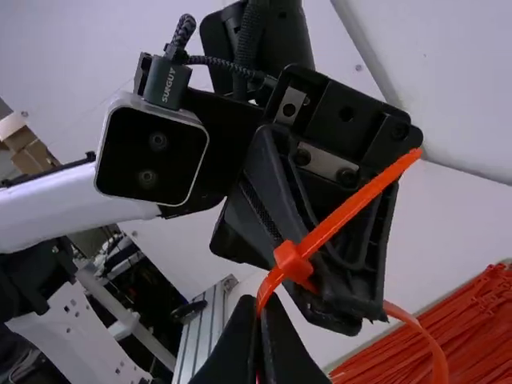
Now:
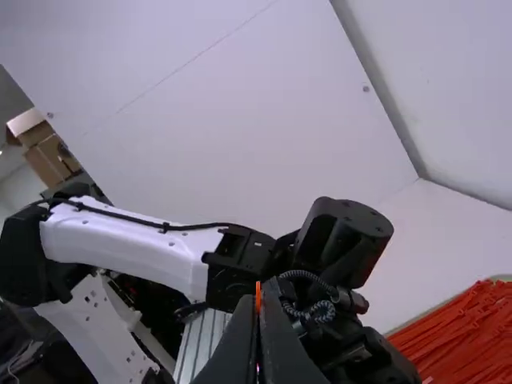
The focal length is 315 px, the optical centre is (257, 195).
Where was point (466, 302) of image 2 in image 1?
[479, 289]
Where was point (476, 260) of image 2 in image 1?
[485, 242]
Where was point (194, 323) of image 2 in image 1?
[193, 323]
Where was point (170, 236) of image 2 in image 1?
moved
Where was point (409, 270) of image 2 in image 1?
[414, 257]
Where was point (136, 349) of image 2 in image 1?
[125, 359]
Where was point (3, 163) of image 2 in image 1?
out of view
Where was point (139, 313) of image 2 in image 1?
[137, 314]
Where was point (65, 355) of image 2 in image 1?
hidden
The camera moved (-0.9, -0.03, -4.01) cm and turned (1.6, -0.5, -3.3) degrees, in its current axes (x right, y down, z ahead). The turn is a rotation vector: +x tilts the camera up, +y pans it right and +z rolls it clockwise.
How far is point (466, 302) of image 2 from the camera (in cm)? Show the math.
Same point in image 1: (479, 289)
Lens distortion: small
With the camera's turn undone = (479, 289) rotated by (-1.6, 0.5, 3.3) degrees = (479, 312)
Disparity in x = 479 - 466 = 13 px
Pixels from centre = 479 - 257 = 222 px
Depth = (focal length · move right - pixels from centre · move ahead) / disparity = (315 · (-0.9) - 222 · (-4.01)) / 13 = (-283.5 - (-890.22)) / 13 = 606.72 / 13 = 46.7 cm
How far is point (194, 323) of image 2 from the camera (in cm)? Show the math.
Same point in image 1: (193, 323)
Lens distortion: small
With the camera's turn undone = (193, 323) rotated by (-1.6, 0.5, 3.3) degrees = (188, 329)
Disparity in x = 188 - 194 = -6 px, too small to triangulate
Estimated depth ≈ 84.0 cm
